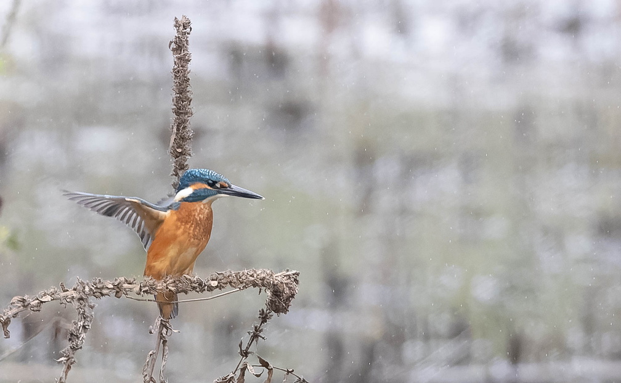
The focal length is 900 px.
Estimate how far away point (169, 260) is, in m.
0.785
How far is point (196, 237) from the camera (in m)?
0.787
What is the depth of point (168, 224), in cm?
78.8
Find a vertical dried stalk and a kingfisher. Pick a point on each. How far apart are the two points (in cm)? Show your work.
Vertical dried stalk: at (180, 100), depth ≈ 77.0 cm
Kingfisher: at (170, 225), depth ≈ 78.7 cm
Offset across the image ≈ 10.8 cm
Depth offset = 78.7 - 77.0 = 1.7 cm
Straight-line distance = √(offset across the image² + depth offset²) = √(10.8² + 1.7²) = 10.9 cm
